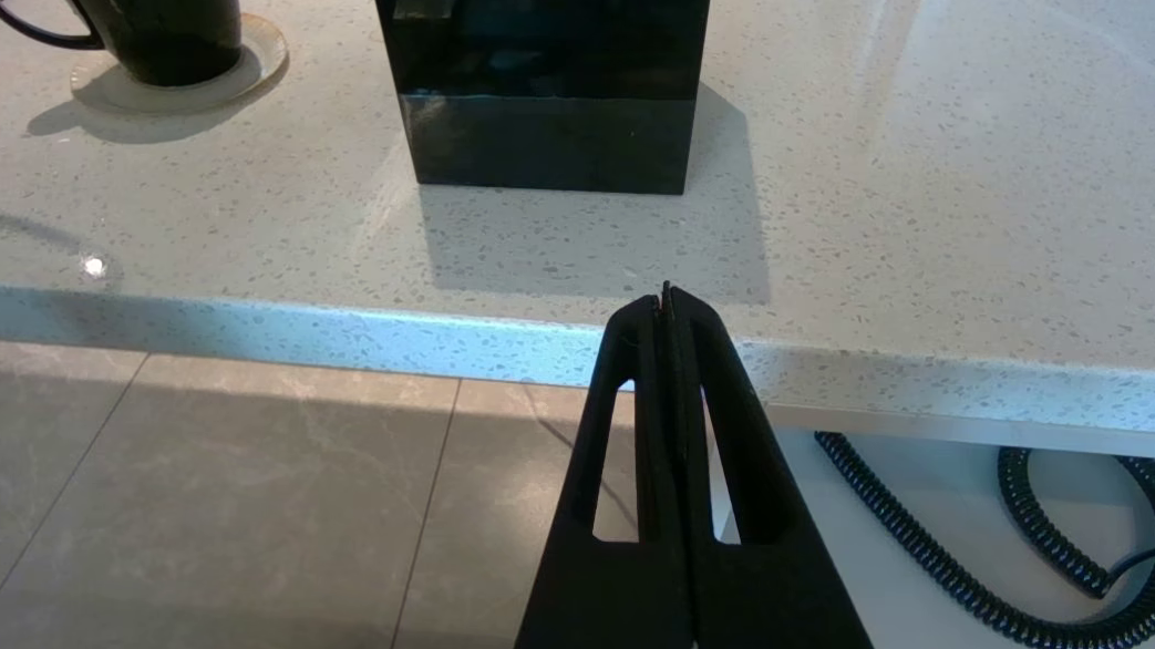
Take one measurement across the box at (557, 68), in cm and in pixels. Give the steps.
True size ≈ 12.4 cm
Edge pixels: (390, 68), (700, 68)
Size in pixels = 700 - 390 = 310 px
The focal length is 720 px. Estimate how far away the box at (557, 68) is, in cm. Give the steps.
Distance = focal length × true size / size in pixels = 720 × 12.4 / 310 = 28.8 cm
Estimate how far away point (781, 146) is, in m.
0.375
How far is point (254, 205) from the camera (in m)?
0.339
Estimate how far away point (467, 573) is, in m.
1.110
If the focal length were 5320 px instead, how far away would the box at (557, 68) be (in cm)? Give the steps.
Distance = focal length × true size / size in pixels = 5320 × 12.4 / 310 = 212.8 cm
